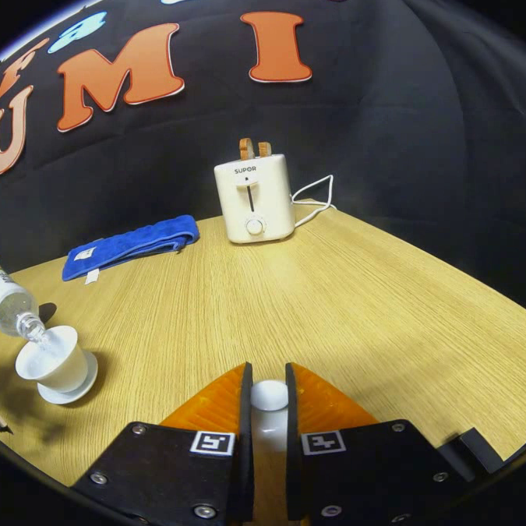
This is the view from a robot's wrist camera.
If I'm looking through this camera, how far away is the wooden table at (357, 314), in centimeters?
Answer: about 22.9 cm
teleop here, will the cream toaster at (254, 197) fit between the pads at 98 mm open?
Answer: no
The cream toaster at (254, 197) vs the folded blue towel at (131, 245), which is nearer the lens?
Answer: the cream toaster
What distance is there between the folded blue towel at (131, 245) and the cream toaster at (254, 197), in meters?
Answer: about 0.307 m
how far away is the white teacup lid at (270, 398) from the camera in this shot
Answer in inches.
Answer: about 4.3 in
